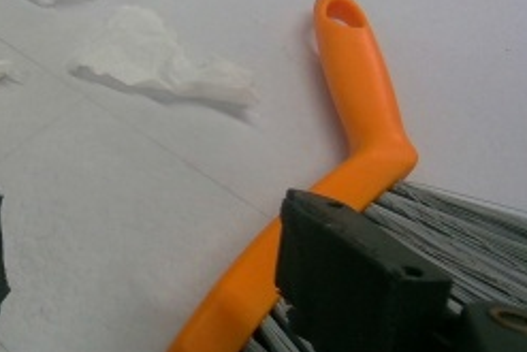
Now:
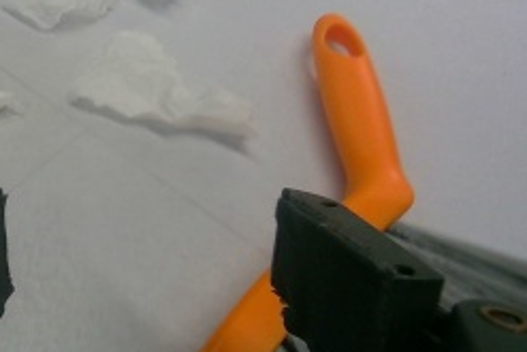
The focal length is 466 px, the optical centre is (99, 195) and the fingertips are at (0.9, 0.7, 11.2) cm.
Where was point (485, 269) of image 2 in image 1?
[490, 226]
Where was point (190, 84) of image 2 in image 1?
[191, 54]
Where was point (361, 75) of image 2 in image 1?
[363, 45]
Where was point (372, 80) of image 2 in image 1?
[374, 49]
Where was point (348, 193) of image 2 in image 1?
[351, 154]
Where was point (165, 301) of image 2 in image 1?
[164, 261]
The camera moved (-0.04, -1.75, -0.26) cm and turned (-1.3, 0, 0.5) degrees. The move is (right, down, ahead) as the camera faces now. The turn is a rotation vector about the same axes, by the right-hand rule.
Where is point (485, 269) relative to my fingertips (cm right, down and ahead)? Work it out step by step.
Same point in image 1: (490, 226)
Lens distortion: small
With the camera's turn undone = (490, 226) rotated by (1.3, 0, -0.5) degrees = (490, 212)
Disparity in y = 212 - 269 = -57 px
Pixels from centre = 212 - 195 = 17 px
Depth = (focal length * move down - pixels from centre * move ahead) / disparity = (466 * (-1.75) - 17 * (-0.26)) / (-57) = (-815.5 - (-4.42)) / (-57) = -811.08 / (-57) = 14.2 cm
Right of the camera = (x - centre x) * depth / focal length = (485 - 99) * 14.2 / 466 = 11.8 cm
Down from the camera = (y - centre y) * depth / focal length = (269 - 195) * 14.2 / 466 = 2.3 cm
Offset = (right, down, depth) - fingertips = (11.8, 2.3, 14.2) - (0.9, 0.7, 11.2) = (10.9, 1.6, 3.0) cm
Is that point where the fingertips would close? no
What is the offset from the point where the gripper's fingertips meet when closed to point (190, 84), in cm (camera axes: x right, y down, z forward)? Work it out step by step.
Same point in image 1: (191, 54)
Lens distortion: small
With the camera's turn undone = (191, 54) rotated by (1.3, 0, -0.5) degrees = (190, 42)
Disparity in y = 42 - 84 = -42 px
Pixels from centre = 42 - 195 = -153 px
Depth = (focal length * move down - pixels from centre * move ahead) / disparity = (466 * (-1.75) - (-153) * (-0.26)) / (-42) = (-815.5 - 39.78) / (-42) = -855.28 / (-42) = 20.4 cm
Right of the camera = (x - centre x) * depth / focal length = (190 - 99) * 20.4 / 466 = 4.0 cm
Down from the camera = (y - centre y) * depth / focal length = (84 - 195) * 20.4 / 466 = -4.9 cm
Offset = (right, down, depth) - fingertips = (4.0, -4.9, 20.4) - (0.9, 0.7, 11.2) = (3.1, -5.6, 9.2) cm
Is that point where the fingertips would close? no
